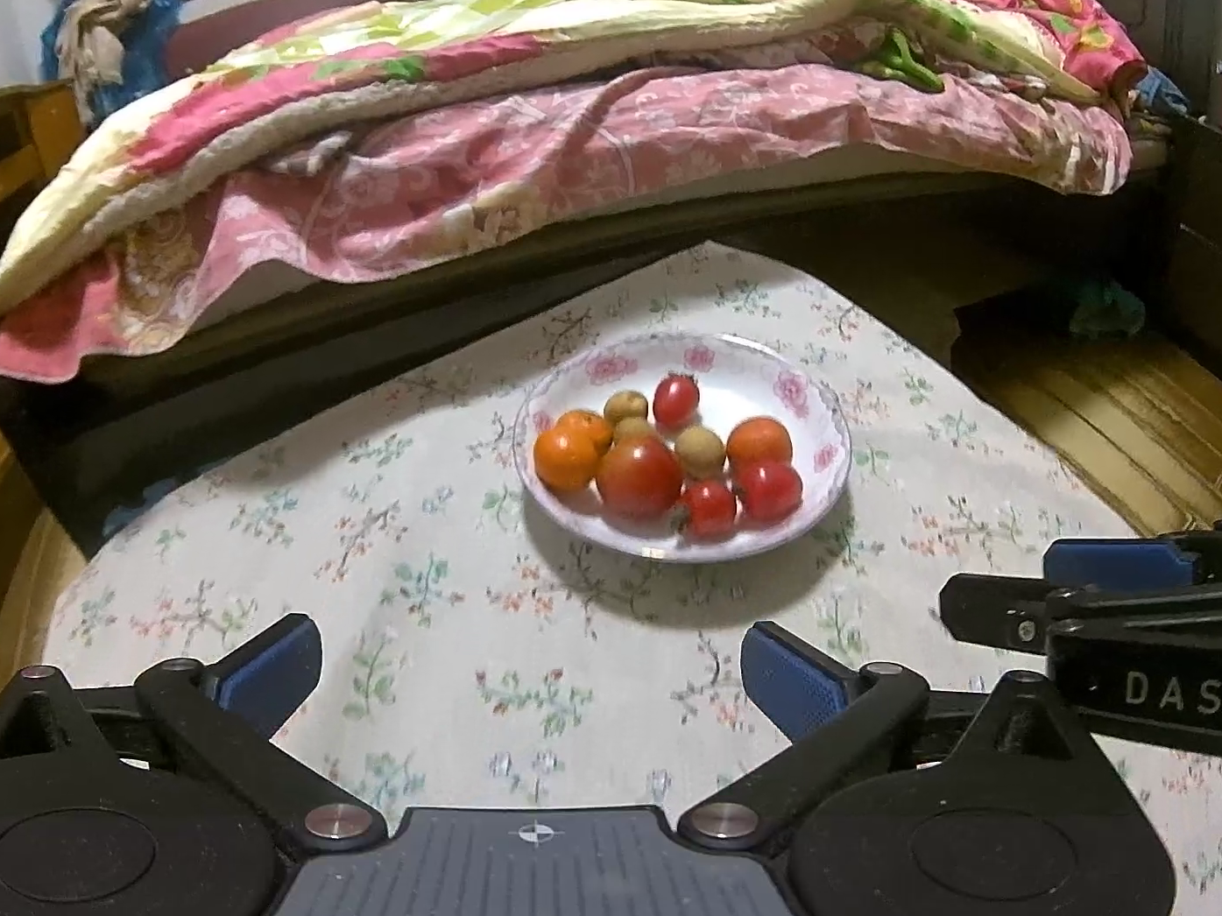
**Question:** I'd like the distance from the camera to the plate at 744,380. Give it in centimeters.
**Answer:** The camera is separated from the plate at 744,380 by 38.5 centimeters.

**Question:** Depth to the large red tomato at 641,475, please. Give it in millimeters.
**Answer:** Looking through the camera, the large red tomato at 641,475 is about 310 millimeters away.

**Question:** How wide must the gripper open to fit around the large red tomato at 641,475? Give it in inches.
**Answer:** The real width of the large red tomato at 641,475 is roughly 1.7 inches.

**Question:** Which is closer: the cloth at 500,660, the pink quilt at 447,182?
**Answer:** Of the cloth at 500,660 and the pink quilt at 447,182, the lower depth value goes to the cloth.

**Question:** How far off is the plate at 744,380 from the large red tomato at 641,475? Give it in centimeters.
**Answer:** The distance from the large red tomato at 641,475 to the plate at 744,380 is 12.3 centimeters.

